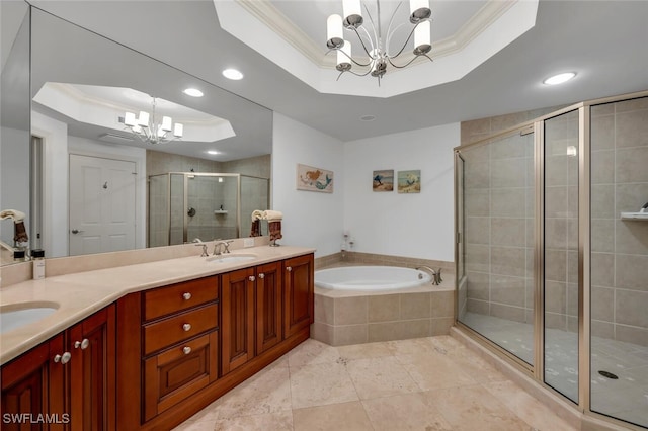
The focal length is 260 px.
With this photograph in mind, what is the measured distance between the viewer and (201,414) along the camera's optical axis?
1549mm

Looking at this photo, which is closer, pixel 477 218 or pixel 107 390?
pixel 107 390

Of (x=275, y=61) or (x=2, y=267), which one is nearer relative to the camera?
(x=2, y=267)

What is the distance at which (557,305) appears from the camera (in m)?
2.01

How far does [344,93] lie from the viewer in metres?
2.38

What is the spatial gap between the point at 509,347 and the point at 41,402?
9.31ft

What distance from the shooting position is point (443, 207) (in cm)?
323

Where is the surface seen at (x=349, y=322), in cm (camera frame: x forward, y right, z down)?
(242, 24, 101)

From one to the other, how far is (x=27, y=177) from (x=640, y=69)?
417cm

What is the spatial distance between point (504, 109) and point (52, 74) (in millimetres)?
3752

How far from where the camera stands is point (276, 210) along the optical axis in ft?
9.25

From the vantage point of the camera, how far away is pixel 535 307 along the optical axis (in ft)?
6.35

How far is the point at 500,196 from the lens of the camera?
2.83m

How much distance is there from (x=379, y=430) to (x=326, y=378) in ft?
1.80

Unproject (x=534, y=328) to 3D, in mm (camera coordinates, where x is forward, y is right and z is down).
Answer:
(1910, 1563, 840)

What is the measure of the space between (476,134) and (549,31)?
1.52 m

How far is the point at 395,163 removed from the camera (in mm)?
3582

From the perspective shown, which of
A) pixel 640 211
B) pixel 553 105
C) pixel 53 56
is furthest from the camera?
pixel 553 105

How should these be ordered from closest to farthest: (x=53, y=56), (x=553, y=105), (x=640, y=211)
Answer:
(x=53, y=56)
(x=640, y=211)
(x=553, y=105)

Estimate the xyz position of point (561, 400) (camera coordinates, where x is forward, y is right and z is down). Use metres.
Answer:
(1.58, 1.46, 1.14)

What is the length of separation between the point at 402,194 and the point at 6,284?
11.6 ft

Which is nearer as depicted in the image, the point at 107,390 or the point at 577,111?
the point at 107,390

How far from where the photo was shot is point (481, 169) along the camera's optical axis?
2.90 metres
